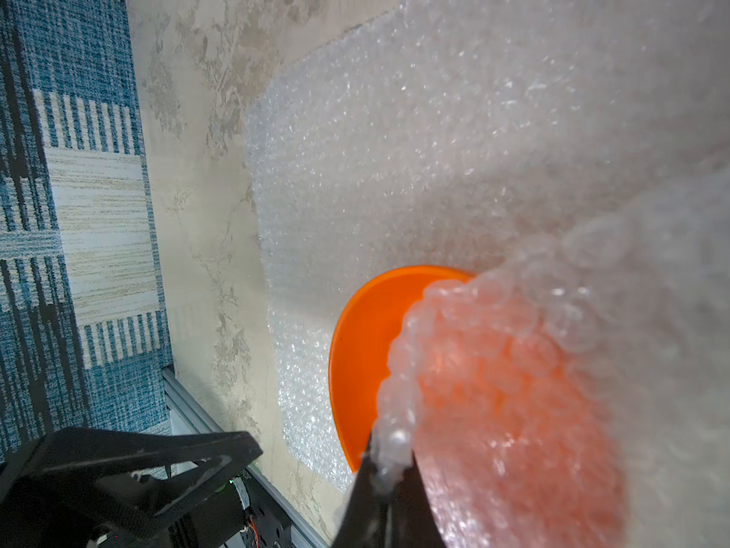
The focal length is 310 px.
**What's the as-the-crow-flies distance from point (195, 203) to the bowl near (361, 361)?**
332 mm

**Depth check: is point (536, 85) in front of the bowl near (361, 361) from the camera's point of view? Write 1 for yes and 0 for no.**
1

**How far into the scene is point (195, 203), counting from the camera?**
390 mm

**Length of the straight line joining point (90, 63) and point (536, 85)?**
647 mm

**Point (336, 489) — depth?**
274 mm

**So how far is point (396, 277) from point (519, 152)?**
74 mm

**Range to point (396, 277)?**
131 mm

